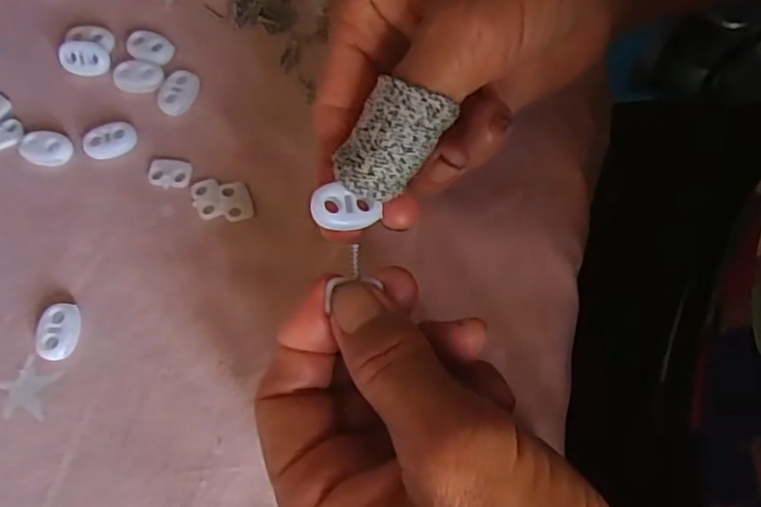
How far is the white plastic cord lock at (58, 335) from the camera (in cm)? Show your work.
Opposite edges: (58, 302), (58, 361)
Actual size ≈ 2.3 cm
Apparent size = 361 - 302 = 59 px
Focal length ≈ 610 px
Distance = focal length * actual size / apparent size = 610 * 2.3 / 59 = 23.8 cm
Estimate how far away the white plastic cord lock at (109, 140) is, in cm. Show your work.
Opposite edges: (82, 148), (136, 132)
Actual size ≈ 2.5 cm
Apparent size = sqrt((136 - 82)^2 + (148 - 132)^2) = 56 px
Distance = focal length * actual size / apparent size = 610 * 2.5 / 56 = 27.2 cm
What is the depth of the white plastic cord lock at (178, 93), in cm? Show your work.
Opposite edges: (192, 72), (164, 113)
Actual size ≈ 2.3 cm
Apparent size = sqrt((192 - 164)^2 + (113 - 72)^2) = 50 px
Distance = focal length * actual size / apparent size = 610 * 2.3 / 50 = 28.1 cm
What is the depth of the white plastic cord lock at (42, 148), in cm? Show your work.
Opposite edges: (19, 143), (73, 153)
Actual size ≈ 2.4 cm
Apparent size = sqrt((73 - 19)^2 + (153 - 143)^2) = 55 px
Distance = focal length * actual size / apparent size = 610 * 2.4 / 55 = 26.6 cm
